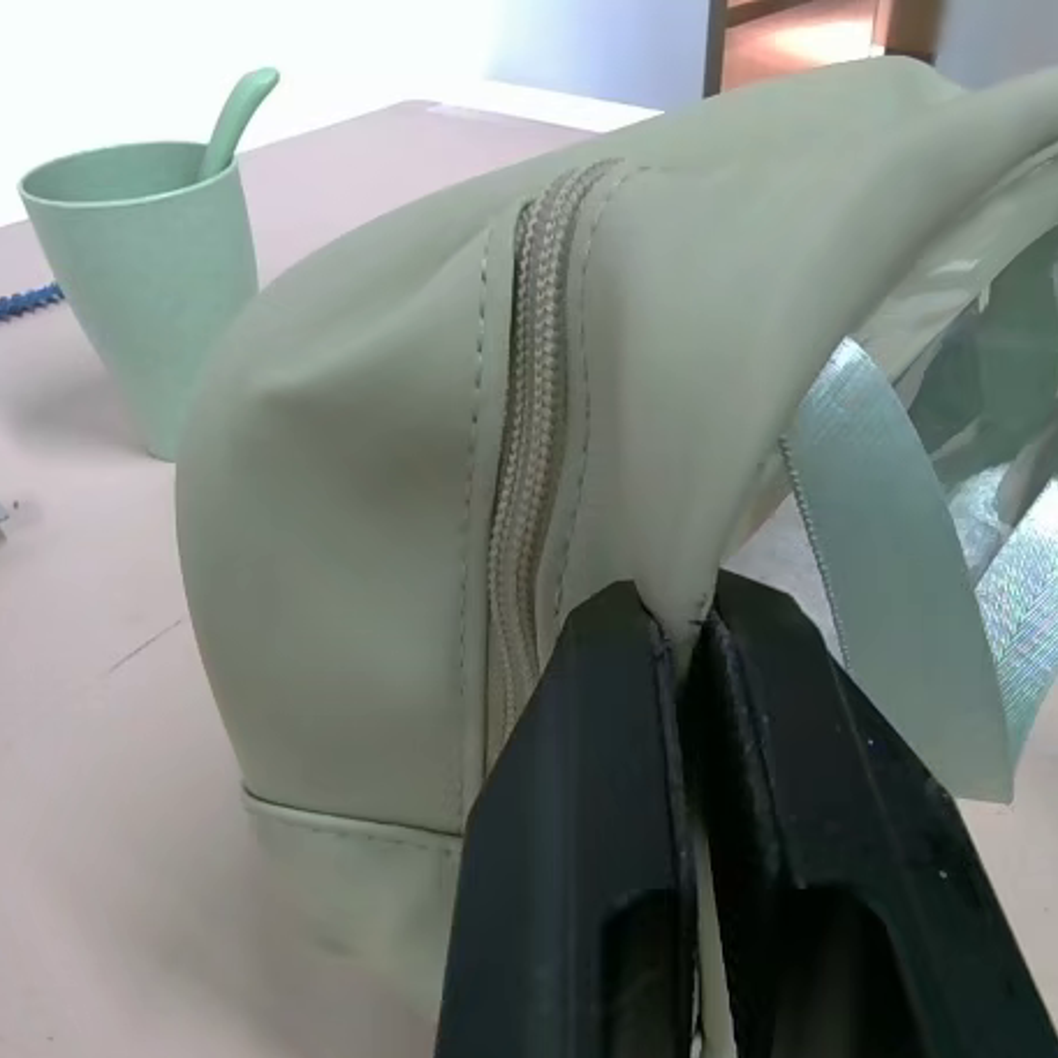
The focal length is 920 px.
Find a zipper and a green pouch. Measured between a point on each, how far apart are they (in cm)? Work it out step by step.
Zipper: at (547, 221), depth ≈ 10.3 cm
Green pouch: at (371, 554), depth ≈ 12.0 cm
Difference in the image plane ≈ 4.5 cm
Depth difference = 12.0 − 10.3 = 1.7 cm
Straight-line distance = √(difference in the image plane² + depth difference²) = √(4.5² + 1.7²) = 4.8 cm
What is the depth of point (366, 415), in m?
0.111
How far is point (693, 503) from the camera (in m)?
0.087
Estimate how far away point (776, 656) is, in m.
0.074
